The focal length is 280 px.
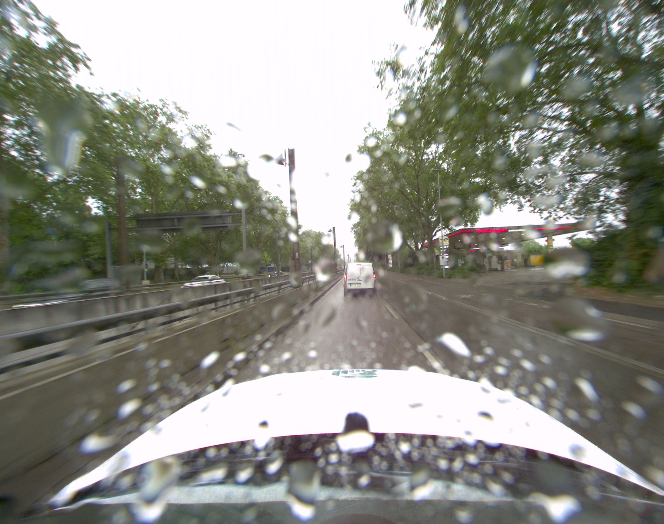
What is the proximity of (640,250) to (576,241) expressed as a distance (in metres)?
5.46

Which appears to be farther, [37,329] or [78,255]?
[78,255]

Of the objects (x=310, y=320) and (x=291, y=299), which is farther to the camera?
(x=291, y=299)

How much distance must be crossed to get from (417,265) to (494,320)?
34674 millimetres

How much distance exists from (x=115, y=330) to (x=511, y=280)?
23.2 meters

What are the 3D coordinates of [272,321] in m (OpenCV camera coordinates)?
(-1.55, 1.59, 7.49)

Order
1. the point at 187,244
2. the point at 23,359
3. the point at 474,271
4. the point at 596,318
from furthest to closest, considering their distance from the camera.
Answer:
the point at 187,244 > the point at 474,271 > the point at 23,359 > the point at 596,318

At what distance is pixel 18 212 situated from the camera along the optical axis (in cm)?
2155

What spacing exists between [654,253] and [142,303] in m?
21.2

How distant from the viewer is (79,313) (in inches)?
423

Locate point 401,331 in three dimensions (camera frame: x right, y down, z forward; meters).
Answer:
(1.69, 1.63, 6.44)

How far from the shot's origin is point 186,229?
27.4 m

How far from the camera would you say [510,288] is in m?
13.9

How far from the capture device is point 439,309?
9.49 meters

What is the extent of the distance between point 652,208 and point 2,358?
20637 mm

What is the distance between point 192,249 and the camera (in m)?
47.6

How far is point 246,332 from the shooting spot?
595 centimetres

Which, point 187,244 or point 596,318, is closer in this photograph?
point 596,318

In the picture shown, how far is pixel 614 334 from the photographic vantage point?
522 cm

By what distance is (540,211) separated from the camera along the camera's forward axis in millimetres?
27352

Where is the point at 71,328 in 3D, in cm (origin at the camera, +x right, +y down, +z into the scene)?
(-917, 233, 1043)

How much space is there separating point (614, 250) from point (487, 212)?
26037 millimetres

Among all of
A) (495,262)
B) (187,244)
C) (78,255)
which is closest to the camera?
(495,262)
